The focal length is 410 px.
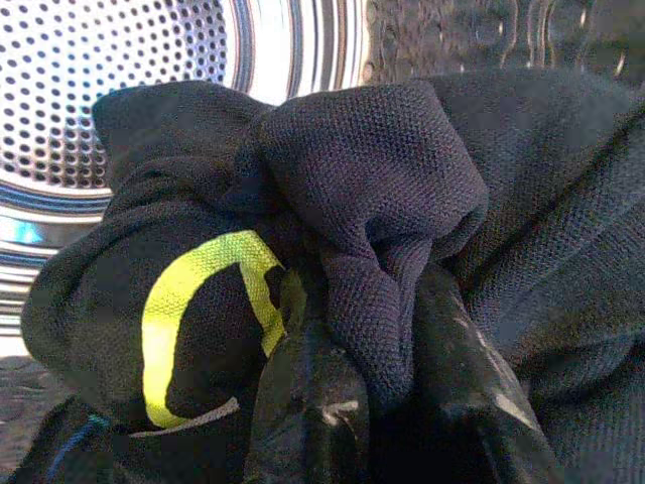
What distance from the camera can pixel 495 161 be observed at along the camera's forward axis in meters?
0.077

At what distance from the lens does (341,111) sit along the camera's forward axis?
0.217 ft

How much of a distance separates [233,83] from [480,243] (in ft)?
1.572

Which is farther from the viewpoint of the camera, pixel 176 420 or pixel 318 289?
pixel 176 420

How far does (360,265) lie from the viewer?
64 mm

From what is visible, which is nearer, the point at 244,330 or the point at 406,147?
the point at 406,147

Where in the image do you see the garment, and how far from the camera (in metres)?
[363, 151], 0.066 metres

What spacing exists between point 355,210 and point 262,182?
27mm

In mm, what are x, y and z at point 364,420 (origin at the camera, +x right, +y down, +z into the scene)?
(5, 24, 55)

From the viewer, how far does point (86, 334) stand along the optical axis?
9.9 centimetres

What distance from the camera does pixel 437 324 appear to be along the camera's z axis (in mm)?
65

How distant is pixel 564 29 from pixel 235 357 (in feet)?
1.046

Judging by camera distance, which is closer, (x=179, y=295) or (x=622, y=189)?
(x=622, y=189)

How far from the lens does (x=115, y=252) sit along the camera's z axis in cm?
10.0

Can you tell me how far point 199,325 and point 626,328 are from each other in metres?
0.089

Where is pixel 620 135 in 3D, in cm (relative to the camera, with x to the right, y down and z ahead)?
(5.1, -1.9, 7.2)

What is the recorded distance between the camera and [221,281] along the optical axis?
0.095 metres

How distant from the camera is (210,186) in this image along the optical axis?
0.317ft

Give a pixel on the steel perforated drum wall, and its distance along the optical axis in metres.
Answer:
(112, 61), 0.426 metres
